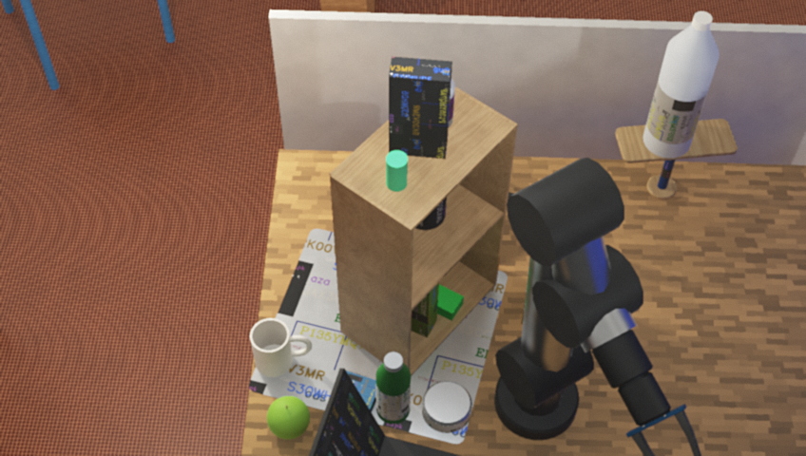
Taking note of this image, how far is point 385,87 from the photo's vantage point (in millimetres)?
2349

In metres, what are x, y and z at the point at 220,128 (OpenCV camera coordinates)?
(-0.534, -0.290, 3.397)

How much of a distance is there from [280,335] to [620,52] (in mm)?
850

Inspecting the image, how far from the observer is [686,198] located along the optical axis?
2.27m

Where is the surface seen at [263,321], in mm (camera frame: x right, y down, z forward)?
(-239, 161, 2000)

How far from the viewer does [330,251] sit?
219.2 cm

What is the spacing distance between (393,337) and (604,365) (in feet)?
1.40

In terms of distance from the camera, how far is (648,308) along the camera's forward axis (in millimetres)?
2124

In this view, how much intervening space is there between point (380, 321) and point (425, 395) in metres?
0.15

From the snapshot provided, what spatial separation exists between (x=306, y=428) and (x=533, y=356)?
0.41 m

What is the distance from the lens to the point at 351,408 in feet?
6.01

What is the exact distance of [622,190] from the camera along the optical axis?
228.3 centimetres

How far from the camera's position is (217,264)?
10.228 ft

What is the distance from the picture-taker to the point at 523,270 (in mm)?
2171

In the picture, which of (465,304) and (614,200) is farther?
(465,304)

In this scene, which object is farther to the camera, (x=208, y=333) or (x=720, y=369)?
(x=208, y=333)

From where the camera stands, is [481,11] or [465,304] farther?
[481,11]

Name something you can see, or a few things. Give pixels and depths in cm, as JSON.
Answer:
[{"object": "box", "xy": [419, 106], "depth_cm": 165.4}, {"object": "bottle", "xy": [393, 389], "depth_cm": 188.6}]
